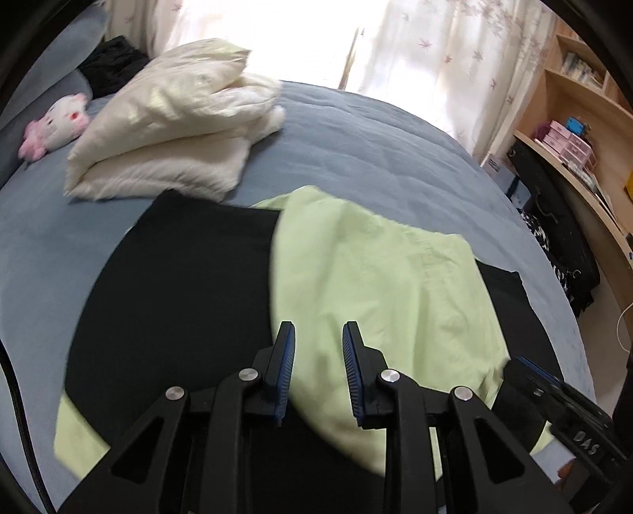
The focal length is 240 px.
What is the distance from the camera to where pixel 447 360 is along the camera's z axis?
16.3cm

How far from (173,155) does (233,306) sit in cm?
19.6

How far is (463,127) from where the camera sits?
896mm

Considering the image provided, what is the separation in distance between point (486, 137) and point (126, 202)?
1409 millimetres

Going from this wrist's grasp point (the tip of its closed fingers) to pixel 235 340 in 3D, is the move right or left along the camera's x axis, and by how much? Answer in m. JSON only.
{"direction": "left", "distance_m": 0.056}

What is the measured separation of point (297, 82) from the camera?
0.845 m

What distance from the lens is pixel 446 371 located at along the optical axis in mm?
156

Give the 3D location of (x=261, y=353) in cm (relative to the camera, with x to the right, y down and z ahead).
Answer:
(-2.2, 3.5, 9.3)

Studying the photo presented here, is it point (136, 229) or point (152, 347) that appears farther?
point (136, 229)

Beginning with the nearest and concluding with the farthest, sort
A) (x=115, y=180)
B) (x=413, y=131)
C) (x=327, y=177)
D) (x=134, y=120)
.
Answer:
(x=134, y=120) → (x=115, y=180) → (x=327, y=177) → (x=413, y=131)

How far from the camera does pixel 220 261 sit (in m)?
0.200

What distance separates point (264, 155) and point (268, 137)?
2.94 inches

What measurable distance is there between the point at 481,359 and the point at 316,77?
122.6 cm

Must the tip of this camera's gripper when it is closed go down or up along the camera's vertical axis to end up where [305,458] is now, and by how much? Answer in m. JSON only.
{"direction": "down", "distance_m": 0.088}

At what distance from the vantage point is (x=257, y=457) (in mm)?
117

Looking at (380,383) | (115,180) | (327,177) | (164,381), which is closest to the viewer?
(380,383)

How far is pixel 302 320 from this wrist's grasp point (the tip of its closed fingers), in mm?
31

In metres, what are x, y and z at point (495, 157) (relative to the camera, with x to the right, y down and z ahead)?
(0.969, -0.590, 0.943)

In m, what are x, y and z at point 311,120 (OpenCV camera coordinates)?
(-0.010, -0.343, 0.498)

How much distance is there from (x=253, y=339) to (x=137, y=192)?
24.3 centimetres

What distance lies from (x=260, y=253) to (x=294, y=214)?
4.9 cm

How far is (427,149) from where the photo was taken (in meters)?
0.604

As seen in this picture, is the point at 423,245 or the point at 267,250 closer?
the point at 267,250

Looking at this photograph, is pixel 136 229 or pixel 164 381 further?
pixel 136 229

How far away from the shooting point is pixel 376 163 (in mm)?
438

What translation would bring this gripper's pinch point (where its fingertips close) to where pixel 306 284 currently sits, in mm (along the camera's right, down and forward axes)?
(-7, -22, 47)

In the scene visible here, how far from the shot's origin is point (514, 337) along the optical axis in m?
0.228
